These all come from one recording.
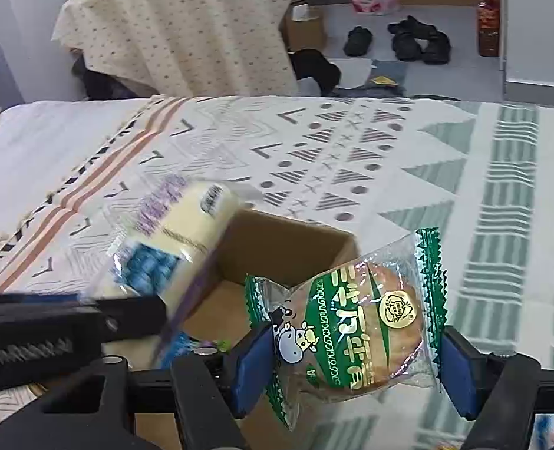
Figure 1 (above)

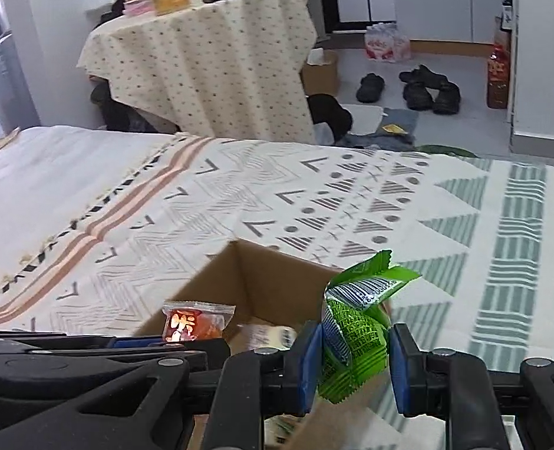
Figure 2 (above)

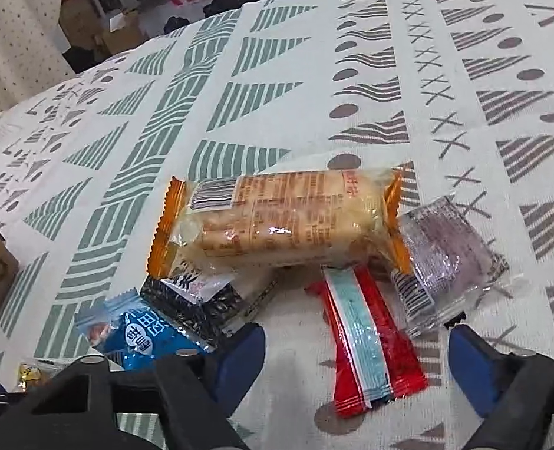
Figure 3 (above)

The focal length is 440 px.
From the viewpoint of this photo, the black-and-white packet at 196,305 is 0.178 m away.
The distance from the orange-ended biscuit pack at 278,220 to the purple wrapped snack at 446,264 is 0.066 m.
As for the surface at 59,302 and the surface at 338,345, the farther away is the surface at 59,302.
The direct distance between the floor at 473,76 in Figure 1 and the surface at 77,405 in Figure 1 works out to 1.816 m.
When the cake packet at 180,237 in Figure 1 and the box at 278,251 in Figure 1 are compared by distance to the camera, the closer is the cake packet.
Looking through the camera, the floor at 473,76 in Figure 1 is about 1.567 m away.
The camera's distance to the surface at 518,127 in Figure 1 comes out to 0.495 m.
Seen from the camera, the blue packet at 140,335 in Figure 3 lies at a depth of 0.174 m.
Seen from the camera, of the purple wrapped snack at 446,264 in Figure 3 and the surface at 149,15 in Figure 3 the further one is the surface at 149,15 in Figure 3.
